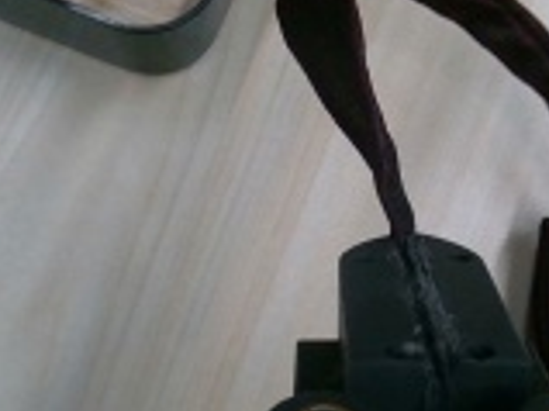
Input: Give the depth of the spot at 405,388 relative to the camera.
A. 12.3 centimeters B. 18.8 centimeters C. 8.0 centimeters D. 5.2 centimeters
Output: C
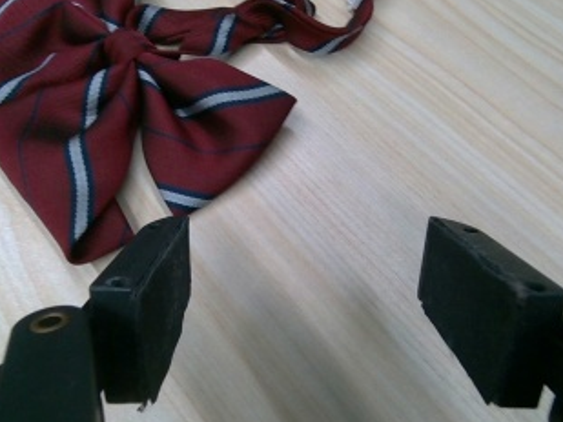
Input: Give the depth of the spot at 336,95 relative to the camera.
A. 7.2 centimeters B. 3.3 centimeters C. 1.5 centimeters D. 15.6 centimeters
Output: D
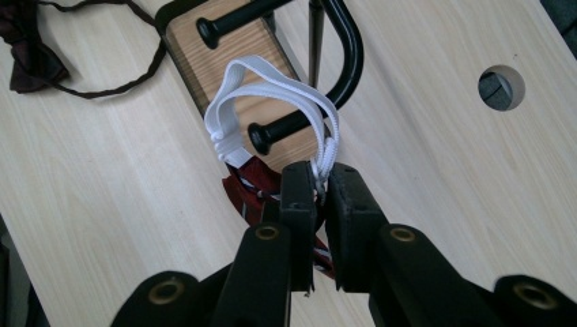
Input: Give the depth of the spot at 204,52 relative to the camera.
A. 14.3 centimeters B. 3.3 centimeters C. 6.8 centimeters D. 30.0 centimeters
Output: D
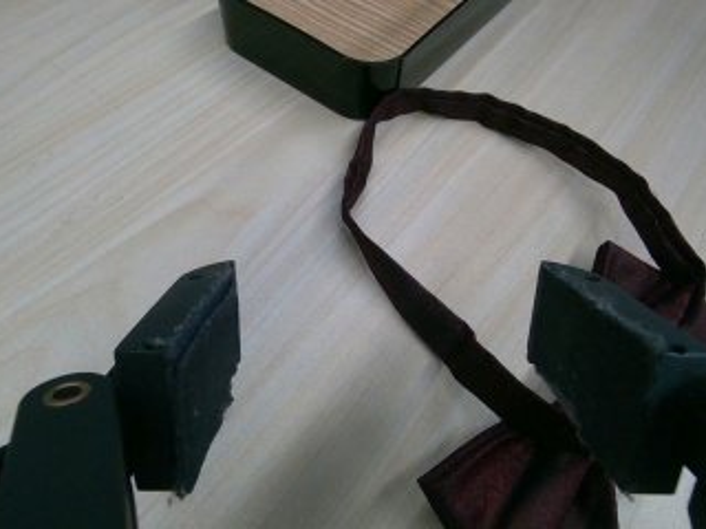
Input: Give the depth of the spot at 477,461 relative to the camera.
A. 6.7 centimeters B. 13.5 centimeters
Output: B
